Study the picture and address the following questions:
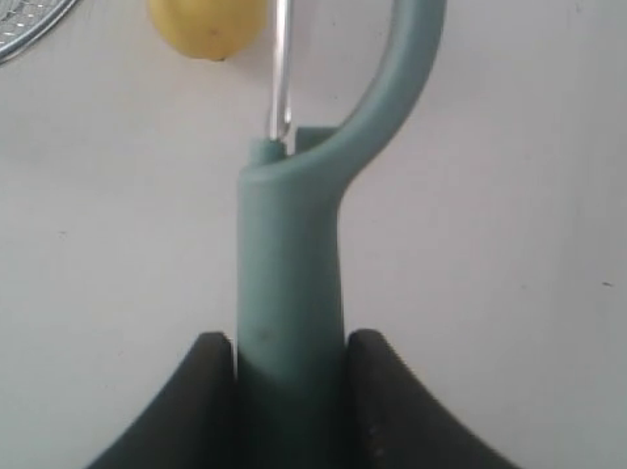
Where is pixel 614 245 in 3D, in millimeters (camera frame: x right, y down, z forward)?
(155, 5, 347)

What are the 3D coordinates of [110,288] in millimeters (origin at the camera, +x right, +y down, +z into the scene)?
(-100, 27, 316)

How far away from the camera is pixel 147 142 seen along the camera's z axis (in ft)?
1.064

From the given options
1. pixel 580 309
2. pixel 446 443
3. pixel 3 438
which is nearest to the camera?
pixel 446 443

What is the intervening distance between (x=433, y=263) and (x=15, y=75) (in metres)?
0.233

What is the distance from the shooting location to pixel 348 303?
32.9 cm

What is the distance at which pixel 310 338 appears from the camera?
0.343 ft

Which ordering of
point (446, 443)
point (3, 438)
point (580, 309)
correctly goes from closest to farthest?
point (446, 443) < point (3, 438) < point (580, 309)

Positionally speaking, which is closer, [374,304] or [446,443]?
[446,443]

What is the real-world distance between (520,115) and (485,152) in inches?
1.08

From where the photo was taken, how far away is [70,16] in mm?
325

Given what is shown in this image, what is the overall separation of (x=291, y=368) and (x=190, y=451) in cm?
2.5

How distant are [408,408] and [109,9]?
0.984ft

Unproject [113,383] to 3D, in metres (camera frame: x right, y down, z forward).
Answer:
(-0.097, 0.072, 0.312)

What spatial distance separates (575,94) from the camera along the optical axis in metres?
0.352

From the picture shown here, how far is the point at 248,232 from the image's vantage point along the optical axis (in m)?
0.109

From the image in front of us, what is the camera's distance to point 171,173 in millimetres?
324

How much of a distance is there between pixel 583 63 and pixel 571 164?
0.056 m

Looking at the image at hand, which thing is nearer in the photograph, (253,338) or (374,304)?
(253,338)

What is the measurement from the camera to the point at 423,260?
13.21 inches

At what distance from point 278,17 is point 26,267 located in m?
0.181

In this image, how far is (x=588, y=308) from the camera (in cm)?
34.2
